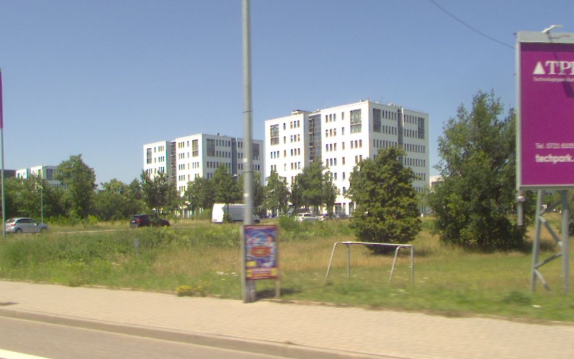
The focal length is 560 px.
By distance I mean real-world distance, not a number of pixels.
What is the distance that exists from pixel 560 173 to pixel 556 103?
1836mm

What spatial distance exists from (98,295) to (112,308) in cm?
144

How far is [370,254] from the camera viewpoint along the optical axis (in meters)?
44.0

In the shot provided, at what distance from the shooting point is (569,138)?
15.6 metres

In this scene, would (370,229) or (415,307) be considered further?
(370,229)

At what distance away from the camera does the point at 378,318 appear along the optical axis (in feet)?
25.5

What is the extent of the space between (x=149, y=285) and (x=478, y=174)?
133 ft

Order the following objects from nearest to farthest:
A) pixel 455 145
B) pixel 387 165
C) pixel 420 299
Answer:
pixel 420 299 → pixel 387 165 → pixel 455 145

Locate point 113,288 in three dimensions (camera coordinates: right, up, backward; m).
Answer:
(-3.48, -2.11, -10.98)

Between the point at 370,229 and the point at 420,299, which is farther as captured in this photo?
the point at 370,229

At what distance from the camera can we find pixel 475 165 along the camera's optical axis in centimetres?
4641

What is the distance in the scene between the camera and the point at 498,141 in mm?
49575

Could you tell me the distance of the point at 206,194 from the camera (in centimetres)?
7801

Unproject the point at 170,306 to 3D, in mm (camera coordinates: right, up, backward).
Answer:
(-1914, -1997, -8949)

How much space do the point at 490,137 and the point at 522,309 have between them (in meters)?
41.8

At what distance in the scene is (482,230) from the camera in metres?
47.2

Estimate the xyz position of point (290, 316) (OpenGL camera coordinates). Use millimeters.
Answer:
(51, -1909, -8022)

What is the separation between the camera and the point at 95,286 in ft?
37.1

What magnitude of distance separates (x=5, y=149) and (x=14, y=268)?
3022 cm

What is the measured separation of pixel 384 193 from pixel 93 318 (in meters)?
37.8

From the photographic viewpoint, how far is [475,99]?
5149cm

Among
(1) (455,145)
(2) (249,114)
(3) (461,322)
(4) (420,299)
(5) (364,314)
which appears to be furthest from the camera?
(1) (455,145)
